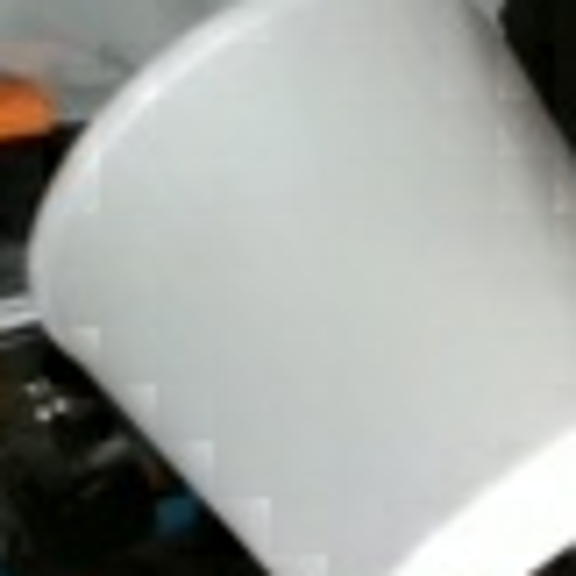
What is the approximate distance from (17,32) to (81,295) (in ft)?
0.55

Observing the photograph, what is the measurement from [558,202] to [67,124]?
279mm

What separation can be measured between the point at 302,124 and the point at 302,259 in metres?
0.04

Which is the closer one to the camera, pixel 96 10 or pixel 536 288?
pixel 536 288

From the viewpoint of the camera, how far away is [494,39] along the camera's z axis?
0.34 metres

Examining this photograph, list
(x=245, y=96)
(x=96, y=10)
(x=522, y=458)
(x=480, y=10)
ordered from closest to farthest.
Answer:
(x=522, y=458), (x=245, y=96), (x=480, y=10), (x=96, y=10)

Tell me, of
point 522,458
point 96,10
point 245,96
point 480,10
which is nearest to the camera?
point 522,458

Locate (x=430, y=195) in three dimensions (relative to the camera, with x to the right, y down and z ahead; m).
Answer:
(0.038, -0.025, 0.287)

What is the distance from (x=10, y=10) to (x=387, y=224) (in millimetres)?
222

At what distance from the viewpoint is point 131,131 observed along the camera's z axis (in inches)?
11.89

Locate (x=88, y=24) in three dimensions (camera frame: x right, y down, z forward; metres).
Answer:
(-0.078, -0.103, 0.434)

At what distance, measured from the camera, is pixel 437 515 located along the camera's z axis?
261 millimetres

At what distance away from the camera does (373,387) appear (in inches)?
10.70

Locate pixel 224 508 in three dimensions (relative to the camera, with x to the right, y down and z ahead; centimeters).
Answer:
(-1.8, 6.4, 31.0)

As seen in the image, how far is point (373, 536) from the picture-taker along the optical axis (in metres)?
0.27

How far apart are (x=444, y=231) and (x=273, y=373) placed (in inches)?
2.30

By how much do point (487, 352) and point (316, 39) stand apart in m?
0.10

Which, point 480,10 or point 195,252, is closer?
point 195,252

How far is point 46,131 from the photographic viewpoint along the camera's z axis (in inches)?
19.64

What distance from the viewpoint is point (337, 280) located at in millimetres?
280

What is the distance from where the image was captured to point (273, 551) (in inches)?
11.67

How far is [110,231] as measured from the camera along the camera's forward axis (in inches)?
12.05

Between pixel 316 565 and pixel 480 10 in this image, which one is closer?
pixel 316 565
